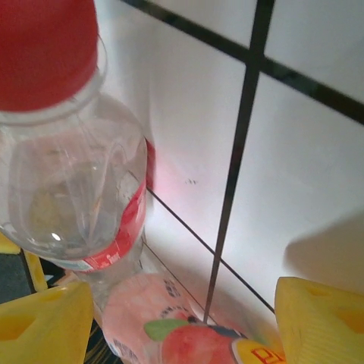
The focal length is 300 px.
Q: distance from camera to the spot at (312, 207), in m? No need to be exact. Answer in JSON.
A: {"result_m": 0.08}
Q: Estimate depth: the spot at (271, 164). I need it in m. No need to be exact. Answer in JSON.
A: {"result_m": 0.08}
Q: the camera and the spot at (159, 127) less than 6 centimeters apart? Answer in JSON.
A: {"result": false}
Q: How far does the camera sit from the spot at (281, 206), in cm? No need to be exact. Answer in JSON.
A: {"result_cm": 9}
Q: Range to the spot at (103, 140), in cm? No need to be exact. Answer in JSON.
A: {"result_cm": 11}
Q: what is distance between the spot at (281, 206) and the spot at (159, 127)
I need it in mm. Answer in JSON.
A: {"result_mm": 56}
